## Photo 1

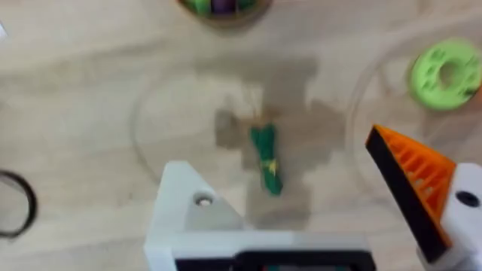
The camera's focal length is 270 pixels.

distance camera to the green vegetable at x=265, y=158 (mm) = 413
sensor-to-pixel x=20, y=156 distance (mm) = 428
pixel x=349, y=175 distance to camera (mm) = 419
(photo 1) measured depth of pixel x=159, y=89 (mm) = 424
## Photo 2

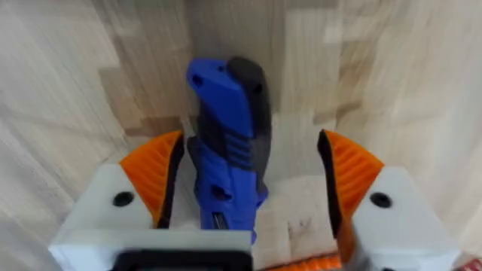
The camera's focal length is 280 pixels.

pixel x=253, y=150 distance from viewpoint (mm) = 172
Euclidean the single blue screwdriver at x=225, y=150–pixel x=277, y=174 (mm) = 101
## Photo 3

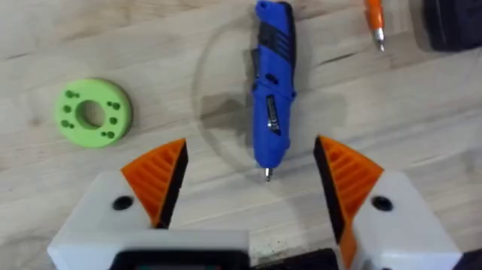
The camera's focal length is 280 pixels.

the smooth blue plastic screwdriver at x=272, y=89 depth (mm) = 328
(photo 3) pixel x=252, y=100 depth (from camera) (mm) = 373
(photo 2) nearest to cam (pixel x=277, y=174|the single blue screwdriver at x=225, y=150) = single blue screwdriver at x=225, y=150
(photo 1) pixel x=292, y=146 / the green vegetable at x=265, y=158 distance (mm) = 45
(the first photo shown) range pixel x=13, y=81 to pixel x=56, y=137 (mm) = 115
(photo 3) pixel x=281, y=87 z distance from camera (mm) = 330
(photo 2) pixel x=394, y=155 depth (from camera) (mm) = 265
